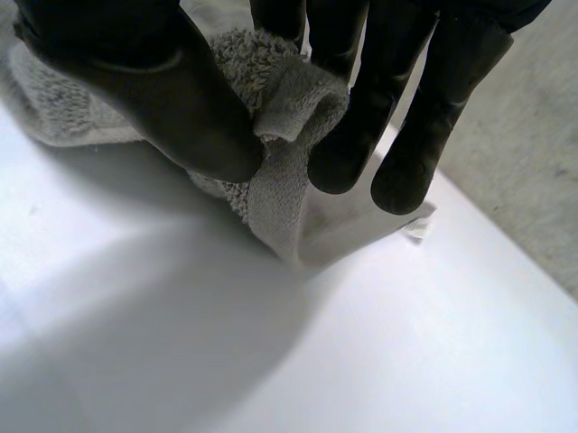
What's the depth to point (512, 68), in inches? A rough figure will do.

19in.

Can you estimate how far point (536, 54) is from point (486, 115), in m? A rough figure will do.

My estimate is 0.09m.

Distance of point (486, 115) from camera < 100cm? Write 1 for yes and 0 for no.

1

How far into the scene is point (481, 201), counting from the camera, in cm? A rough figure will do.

I'd say 55cm.

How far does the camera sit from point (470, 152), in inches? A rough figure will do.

It's about 21in away.

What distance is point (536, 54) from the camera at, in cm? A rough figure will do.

Depth: 47cm.

